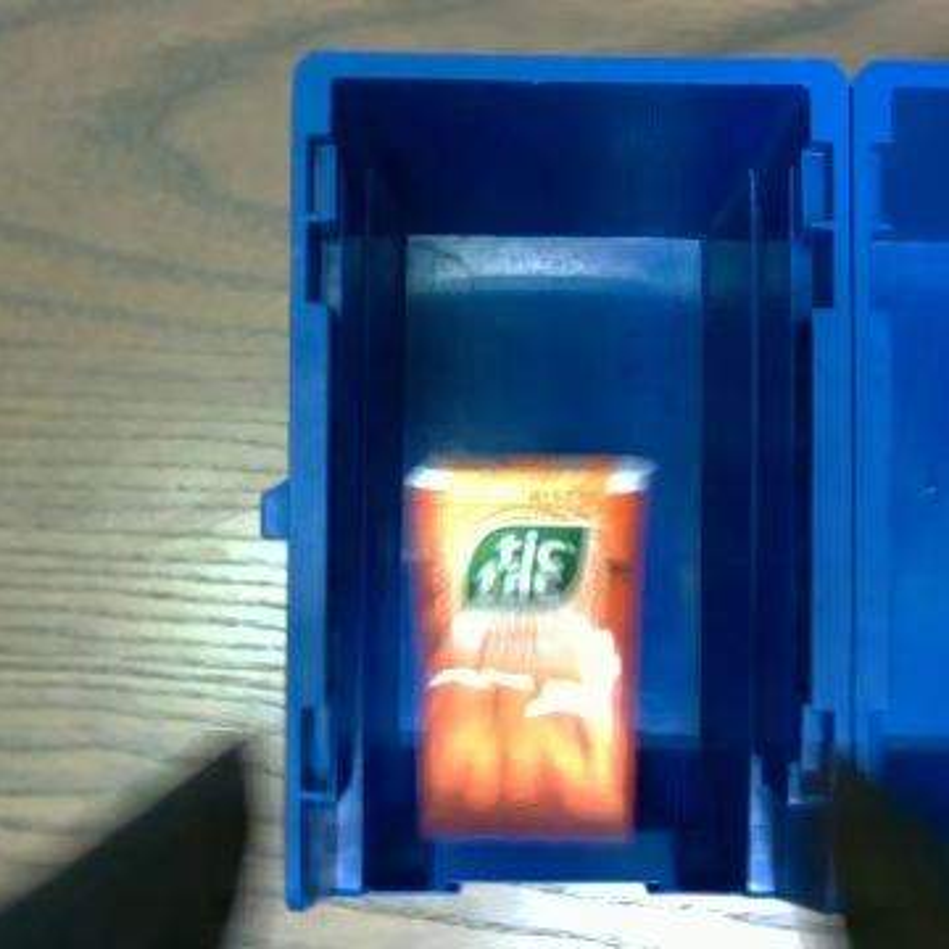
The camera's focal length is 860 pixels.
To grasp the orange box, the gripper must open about 46 millimetres.
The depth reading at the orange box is 181 millimetres.
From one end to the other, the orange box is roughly 78 millimetres.
